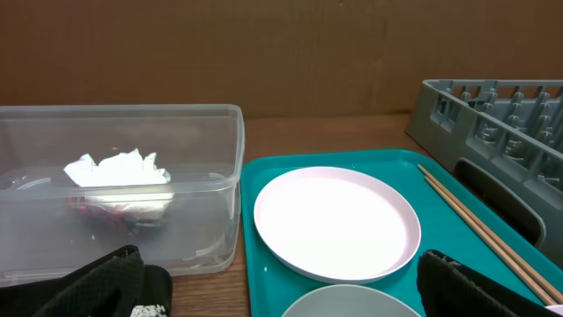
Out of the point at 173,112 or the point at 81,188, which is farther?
the point at 173,112

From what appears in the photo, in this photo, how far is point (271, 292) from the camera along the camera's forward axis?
0.866ft

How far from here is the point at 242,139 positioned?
0.989ft

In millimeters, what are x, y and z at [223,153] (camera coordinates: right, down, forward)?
(-82, -7, 410)

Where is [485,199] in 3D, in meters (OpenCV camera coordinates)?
(0.284, 0.057, 0.395)

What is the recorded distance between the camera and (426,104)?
1.679 feet

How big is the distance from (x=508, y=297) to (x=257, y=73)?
1.812ft

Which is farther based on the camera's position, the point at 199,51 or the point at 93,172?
the point at 199,51

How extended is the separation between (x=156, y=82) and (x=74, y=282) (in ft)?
1.810

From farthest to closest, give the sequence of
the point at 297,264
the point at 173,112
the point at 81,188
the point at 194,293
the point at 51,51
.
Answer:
the point at 51,51
the point at 173,112
the point at 297,264
the point at 194,293
the point at 81,188

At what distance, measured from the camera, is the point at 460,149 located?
43.4 cm

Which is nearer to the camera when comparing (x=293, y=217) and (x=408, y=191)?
(x=293, y=217)

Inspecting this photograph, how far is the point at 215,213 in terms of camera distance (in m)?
0.246

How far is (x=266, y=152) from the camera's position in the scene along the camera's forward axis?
49.0 cm

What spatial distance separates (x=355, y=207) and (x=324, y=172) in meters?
0.067

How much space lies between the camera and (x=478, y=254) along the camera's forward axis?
12.15 inches

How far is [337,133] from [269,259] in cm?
33.0

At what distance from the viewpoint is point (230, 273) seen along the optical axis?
0.918 feet

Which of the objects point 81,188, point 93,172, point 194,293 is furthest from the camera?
point 93,172

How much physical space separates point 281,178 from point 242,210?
0.071 metres

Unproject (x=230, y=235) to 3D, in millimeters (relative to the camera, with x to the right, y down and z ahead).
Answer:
(-47, 72, 270)

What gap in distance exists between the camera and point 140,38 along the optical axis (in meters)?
0.511

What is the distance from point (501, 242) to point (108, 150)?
49.6cm
